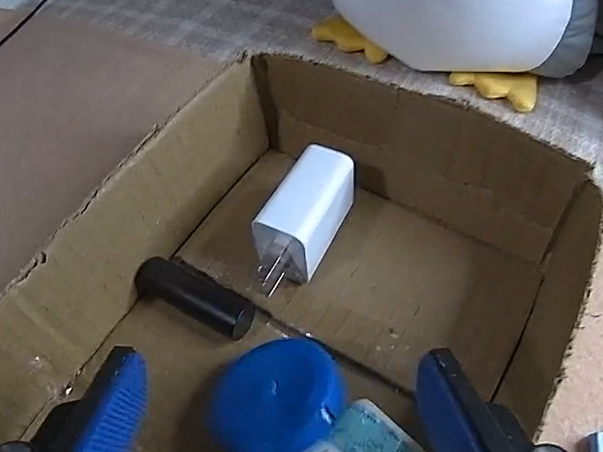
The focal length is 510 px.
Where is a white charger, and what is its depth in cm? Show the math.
Pixel: (302, 212)
Opposite edges: (262, 281), (340, 151)
Size in the image = sqrt((340 - 262)**2 + (281 - 151)**2) = 152 px
True size ~ 6.3 cm
Distance from the camera = focal length * true size / size in the image = 510 * 6.3 / 152 = 21.1 cm
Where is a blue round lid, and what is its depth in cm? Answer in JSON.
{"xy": [277, 409], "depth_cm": 16.5}
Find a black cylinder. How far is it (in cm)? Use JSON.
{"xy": [195, 298], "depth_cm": 20.5}
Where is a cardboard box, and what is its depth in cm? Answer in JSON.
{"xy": [576, 244], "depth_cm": 16.4}
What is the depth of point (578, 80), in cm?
28.4
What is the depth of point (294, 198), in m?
0.197
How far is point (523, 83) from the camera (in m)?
0.275
